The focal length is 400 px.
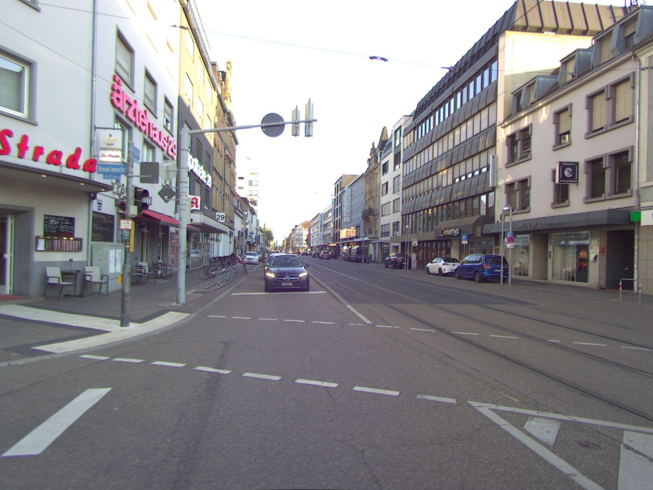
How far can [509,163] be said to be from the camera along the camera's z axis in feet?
97.8

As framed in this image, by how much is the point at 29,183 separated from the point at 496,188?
30.0 m

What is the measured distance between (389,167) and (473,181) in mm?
26648

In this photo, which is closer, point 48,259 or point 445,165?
point 48,259

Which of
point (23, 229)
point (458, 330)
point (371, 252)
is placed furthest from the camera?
point (371, 252)

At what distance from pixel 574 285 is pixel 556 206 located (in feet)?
16.4

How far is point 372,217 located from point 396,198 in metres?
12.7

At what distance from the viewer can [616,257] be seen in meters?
21.7

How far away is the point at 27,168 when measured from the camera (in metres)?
9.00

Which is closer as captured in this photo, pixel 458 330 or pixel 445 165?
pixel 458 330

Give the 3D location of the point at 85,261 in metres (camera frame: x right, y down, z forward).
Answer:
(-7.87, 0.53, 12.72)

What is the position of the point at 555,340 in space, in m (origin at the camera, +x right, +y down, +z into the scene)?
(4.20, 1.70, 7.61)

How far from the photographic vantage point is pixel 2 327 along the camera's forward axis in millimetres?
7401

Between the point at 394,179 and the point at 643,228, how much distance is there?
40.9 meters

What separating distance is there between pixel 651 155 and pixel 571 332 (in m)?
15.4

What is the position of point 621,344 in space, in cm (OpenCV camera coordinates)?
(530, 172, 749)

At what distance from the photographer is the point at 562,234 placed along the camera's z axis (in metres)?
27.3

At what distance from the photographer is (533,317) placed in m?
10.5

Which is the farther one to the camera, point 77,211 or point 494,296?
point 494,296

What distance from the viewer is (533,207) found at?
89.1 ft

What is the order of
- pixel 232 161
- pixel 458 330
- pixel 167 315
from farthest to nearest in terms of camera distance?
pixel 232 161
pixel 167 315
pixel 458 330

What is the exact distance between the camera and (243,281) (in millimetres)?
20755

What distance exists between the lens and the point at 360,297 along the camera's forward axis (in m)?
13.5
